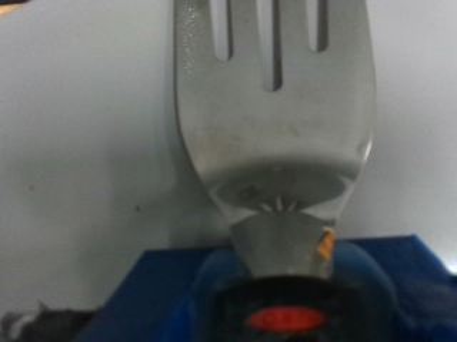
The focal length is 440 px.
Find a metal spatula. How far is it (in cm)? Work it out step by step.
Location: (274, 74)
Edges: (184, 138), (370, 138)
Size in the image = 370 - 184 = 186 px
Real size ≈ 3.9 cm
Distance = focal length × real size / size in the image = 440 × 3.9 / 186 = 9.2 cm
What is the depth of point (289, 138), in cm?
9.0
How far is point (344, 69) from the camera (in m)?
0.093
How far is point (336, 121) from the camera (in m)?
0.091
